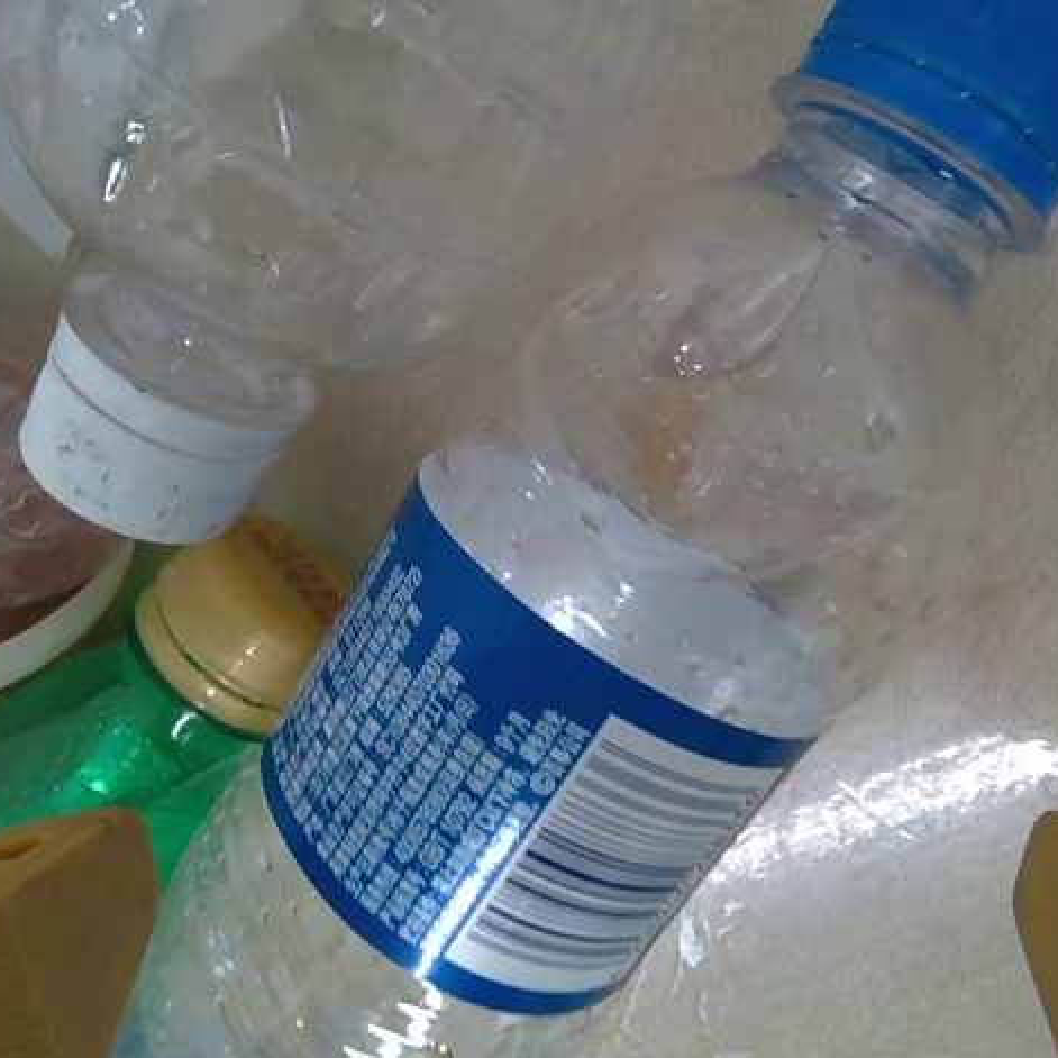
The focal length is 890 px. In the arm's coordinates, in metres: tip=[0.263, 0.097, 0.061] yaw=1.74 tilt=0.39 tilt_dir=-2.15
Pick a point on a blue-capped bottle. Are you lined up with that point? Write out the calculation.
Blue-capped bottle: at (445, 798)
Going straight down, the gripper lands at: (585, 852)
Offset right in the image ≈ -0.011 m
Offset up in the image ≈ 0.009 m
Image right, in the arm's axes = (cos(yaw), sin(yaw)) = (cos(1.74), sin(1.74)) = (-0.168, 0.986)
Image up, in the arm's axes = (-sin(yaw), cos(yaw)) = (-0.986, -0.168)
Move = offset right * image right + offset up * image up = -0.011 * (-0.168, 0.986) + 0.009 * (-0.986, -0.168) = (-0.007, -0.012) m
Goal = tip + move = (0.263, 0.097) + (-0.007, -0.012) = (0.256, 0.085) m
Distance to move = sqrt((-0.007)^2 + (-0.012)^2) = 0.014 m
Lined up (within 0.02 m)? 0.014 < 0.02, so yes
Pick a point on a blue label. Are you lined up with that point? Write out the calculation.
Blue label: at (506, 809)
Going straight down, the gripper lands at: (585, 852)
Offset right in the image ≈ -0.005 m
Offset up in the image ≈ 0.009 m
Image right, in the arm's axes = (cos(yaw), sin(yaw)) = (cos(1.74), sin(1.74)) = (-0.168, 0.986)
Image up, in the arm's axes = (-sin(yaw), cos(yaw)) = (-0.986, -0.168)
Move = offset right * image right + offset up * image up = -0.005 * (-0.168, 0.986) + 0.009 * (-0.986, -0.168) = (-0.008, -0.006) m
Goal = tip + move = (0.263, 0.097) + (-0.008, -0.006) = (0.255, 0.091) m
Distance to move = sqrt((-0.008)^2 + (-0.006)^2) = 0.010 m
Lined up (within 0.02 m)? 0.010 < 0.02, so yes
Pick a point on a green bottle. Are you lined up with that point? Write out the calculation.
Green bottle: at (142, 724)
Going straight down, the gripper lands at: (585, 852)
Offset right in the image ≈ -0.067 m
Offset up in the image ≈ 0.001 m
Image right, in the arm's axes = (cos(yaw), sin(yaw)) = (cos(1.74), sin(1.74)) = (-0.168, 0.986)
Image up, in the arm's axes = (-sin(yaw), cos(yaw)) = (-0.986, -0.168)
Move = offset right * image right + offset up * image up = -0.067 * (-0.168, 0.986) + 0.001 * (-0.986, -0.168) = (0.010, -0.066) m
Goal = tip + move = (0.263, 0.097) + (0.010, -0.066) = (0.273, 0.031) m
Distance to move = sqrt(0.010^2 + (-0.066)^2) = 0.067 m
Lined up (within 0.02 m)? 0.067 >= 0.02, so no
